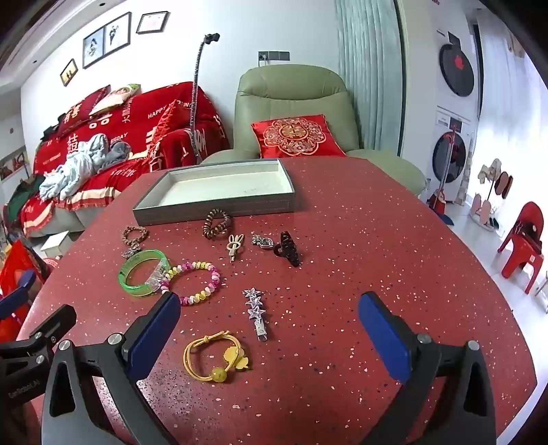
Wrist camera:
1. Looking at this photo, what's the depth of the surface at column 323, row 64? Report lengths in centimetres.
131.5 cm or so.
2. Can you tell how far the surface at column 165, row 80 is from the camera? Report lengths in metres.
I'd say 1.320 m.
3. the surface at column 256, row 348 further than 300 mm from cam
no
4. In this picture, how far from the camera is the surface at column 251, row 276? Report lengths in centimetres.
Around 24.0 cm.
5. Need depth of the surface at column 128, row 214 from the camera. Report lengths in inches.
The depth is 15.3 in.
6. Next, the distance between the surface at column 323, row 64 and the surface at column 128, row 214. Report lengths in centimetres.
Roughly 184.5 cm.
